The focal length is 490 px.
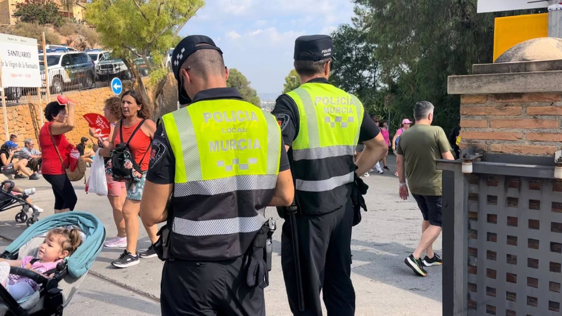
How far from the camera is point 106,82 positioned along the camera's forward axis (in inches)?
1022

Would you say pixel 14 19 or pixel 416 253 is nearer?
pixel 416 253

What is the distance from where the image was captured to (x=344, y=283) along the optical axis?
330 centimetres

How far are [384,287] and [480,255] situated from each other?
7.33 ft

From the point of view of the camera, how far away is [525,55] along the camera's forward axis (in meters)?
2.69

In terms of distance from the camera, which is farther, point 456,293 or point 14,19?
point 14,19

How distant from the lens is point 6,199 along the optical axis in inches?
274

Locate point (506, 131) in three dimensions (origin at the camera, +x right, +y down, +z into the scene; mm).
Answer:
(1242, -145, 2703)

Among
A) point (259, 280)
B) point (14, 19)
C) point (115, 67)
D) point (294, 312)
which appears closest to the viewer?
point (259, 280)

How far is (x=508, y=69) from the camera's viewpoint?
2.64m

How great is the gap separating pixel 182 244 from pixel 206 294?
0.24m

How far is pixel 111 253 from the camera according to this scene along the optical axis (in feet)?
19.9

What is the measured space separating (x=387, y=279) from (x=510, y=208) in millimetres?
2669

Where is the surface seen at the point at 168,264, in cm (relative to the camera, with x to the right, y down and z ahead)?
(-52, 50, 229)

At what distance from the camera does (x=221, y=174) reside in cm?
221

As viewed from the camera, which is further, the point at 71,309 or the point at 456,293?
the point at 71,309

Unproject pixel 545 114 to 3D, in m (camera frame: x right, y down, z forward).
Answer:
(1.38, -0.23, 2.57)

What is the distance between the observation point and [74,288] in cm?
359

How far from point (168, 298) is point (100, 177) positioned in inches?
160

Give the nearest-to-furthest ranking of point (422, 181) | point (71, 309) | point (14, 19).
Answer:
1. point (71, 309)
2. point (422, 181)
3. point (14, 19)

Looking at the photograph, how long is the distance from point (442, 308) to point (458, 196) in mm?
716

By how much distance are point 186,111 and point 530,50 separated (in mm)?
1905

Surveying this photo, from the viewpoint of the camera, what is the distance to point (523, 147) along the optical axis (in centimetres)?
266
